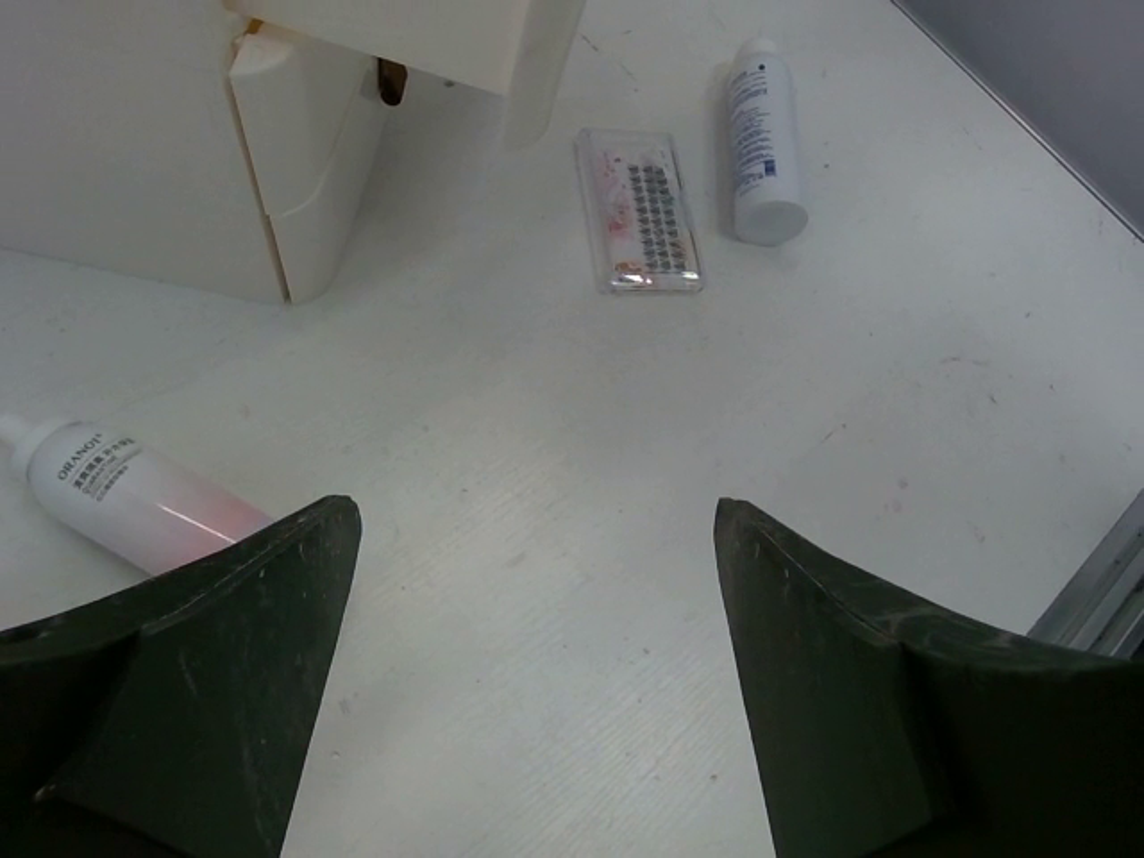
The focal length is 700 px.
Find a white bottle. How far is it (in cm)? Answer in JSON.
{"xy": [126, 496], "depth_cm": 28.4}
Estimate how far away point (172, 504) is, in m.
0.287
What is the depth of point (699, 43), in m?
0.514
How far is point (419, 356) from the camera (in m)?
0.380
